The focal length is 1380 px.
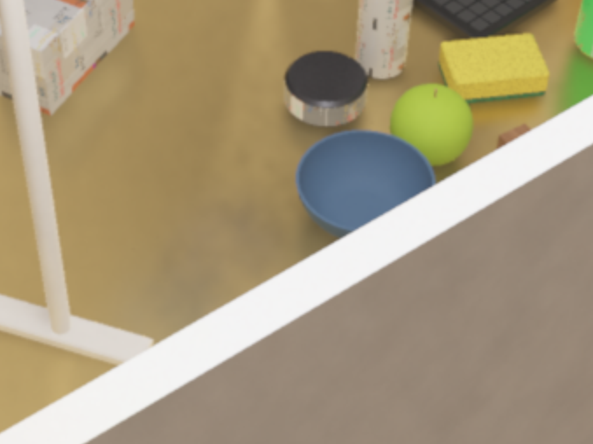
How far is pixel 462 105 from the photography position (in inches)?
52.27

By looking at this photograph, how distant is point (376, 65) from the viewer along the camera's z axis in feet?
4.682

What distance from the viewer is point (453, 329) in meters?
0.624

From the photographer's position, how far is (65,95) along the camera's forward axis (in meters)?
1.409

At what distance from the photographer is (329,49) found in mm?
1475

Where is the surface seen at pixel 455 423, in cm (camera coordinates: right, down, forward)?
(7.9, 10.1, 69.7)

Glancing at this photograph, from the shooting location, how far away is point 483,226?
0.578 m

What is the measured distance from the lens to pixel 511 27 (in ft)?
4.916

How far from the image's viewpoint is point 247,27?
1496 millimetres

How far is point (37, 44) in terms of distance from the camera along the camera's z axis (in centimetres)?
133.6
